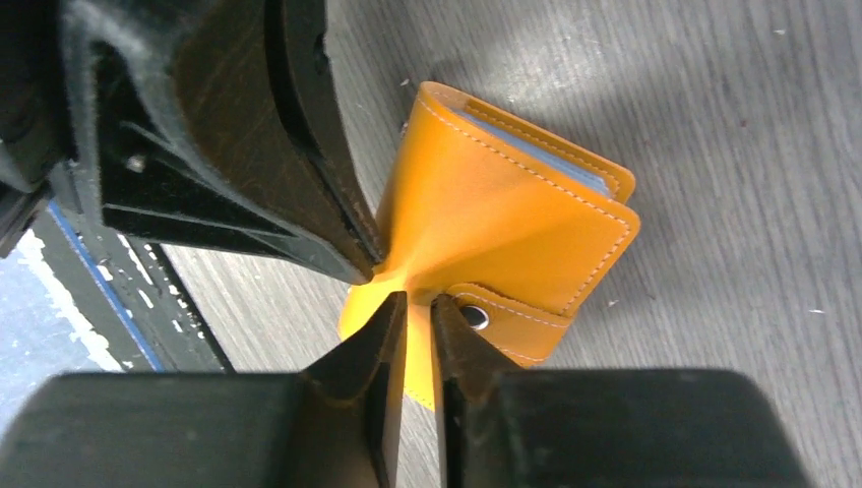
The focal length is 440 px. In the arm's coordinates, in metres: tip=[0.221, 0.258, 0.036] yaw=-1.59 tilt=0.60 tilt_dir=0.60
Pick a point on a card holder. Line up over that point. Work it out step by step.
Card holder: at (507, 221)
Going straight down, the gripper lands at: (416, 302)
Gap right in the picture ≈ 0.029 m
Gap up in the picture ≈ 0.033 m
Picture right, in the arm's axes = (cos(yaw), sin(yaw)) = (cos(-1.59), sin(-1.59)) = (-0.019, -1.000)
Picture up, in the arm's axes = (-sin(yaw), cos(yaw)) = (1.000, -0.019)
Move = gap right · picture right + gap up · picture up = 0.029 · (-0.019, -1.000) + 0.033 · (1.000, -0.019) = (0.032, -0.030) m
Goal = tip + move = (0.221, 0.258) + (0.032, -0.030) = (0.253, 0.228) m
Distance to move = √(0.032² + (-0.030)²) = 0.044 m
Lined up to begin with (within 0.02 m)? 0.044 ≥ 0.02, so no
